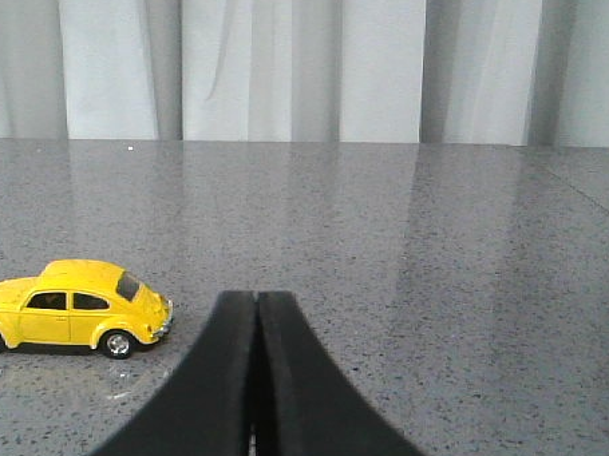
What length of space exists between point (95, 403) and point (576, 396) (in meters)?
0.237

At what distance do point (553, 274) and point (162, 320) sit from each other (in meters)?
0.277

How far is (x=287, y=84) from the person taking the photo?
29.06 inches

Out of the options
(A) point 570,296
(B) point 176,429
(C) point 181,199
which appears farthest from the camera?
(C) point 181,199

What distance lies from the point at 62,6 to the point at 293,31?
25.2 centimetres

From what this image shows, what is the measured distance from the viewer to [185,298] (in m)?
0.414

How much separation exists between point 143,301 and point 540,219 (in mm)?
363

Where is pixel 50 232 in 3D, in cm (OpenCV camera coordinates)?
(-19.4, 0.3, 49.3)

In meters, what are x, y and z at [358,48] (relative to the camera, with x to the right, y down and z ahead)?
(0.060, -0.199, 0.728)

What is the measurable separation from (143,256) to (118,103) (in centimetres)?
33.1

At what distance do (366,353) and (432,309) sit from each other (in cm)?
7.1

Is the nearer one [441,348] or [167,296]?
[441,348]

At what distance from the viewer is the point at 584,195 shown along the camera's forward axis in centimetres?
64.6

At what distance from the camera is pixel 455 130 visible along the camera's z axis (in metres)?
0.795

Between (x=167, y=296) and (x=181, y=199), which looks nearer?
(x=167, y=296)

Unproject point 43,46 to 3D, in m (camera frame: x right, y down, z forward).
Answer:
(-0.291, -0.202, 0.707)

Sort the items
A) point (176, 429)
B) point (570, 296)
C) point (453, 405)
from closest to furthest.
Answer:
point (176, 429) < point (453, 405) < point (570, 296)

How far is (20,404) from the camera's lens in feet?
1.022

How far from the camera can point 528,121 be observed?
0.808 meters

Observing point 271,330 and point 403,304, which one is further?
point 403,304

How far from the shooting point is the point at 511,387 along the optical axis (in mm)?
352

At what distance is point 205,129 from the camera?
0.751 m

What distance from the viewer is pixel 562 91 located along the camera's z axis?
0.808 meters
